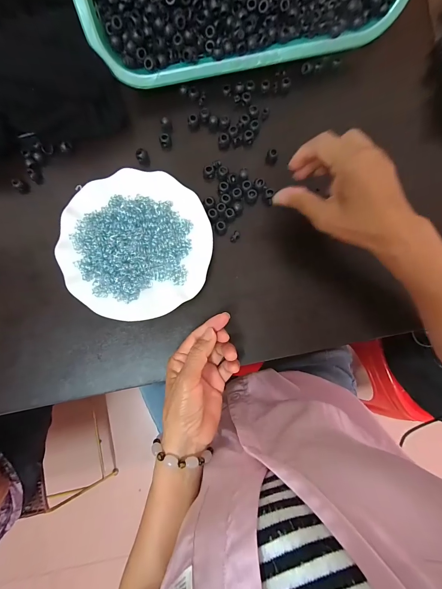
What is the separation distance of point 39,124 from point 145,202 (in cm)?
17.2

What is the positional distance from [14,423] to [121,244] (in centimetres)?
54.5

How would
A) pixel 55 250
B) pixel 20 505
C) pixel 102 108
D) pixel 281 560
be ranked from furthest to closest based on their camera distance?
1. pixel 20 505
2. pixel 102 108
3. pixel 55 250
4. pixel 281 560

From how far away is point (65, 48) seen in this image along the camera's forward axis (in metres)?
0.32

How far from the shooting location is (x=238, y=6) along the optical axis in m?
0.33

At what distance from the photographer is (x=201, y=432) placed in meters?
0.27

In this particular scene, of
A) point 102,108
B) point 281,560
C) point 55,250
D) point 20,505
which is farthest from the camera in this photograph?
point 20,505

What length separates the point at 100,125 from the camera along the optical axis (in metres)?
0.36

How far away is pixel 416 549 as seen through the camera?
16.5 centimetres

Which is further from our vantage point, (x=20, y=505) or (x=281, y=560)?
(x=20, y=505)

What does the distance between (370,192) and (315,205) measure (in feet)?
0.16

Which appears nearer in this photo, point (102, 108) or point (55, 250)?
point (55, 250)

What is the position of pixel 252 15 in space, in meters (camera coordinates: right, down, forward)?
(0.036, -0.333, 0.331)

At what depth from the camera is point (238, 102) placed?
14.72 inches

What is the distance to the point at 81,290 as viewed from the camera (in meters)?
0.32

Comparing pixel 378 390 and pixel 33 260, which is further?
pixel 378 390

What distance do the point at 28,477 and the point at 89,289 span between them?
606 mm

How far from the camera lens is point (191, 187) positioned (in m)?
0.37

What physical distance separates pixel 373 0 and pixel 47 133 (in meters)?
0.43

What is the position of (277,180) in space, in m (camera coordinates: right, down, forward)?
(0.074, -0.153, 0.370)

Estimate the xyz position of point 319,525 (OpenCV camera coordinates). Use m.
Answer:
(0.064, 0.151, 0.180)

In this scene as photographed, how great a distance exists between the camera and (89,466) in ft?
2.76

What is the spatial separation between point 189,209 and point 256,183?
9.5 cm
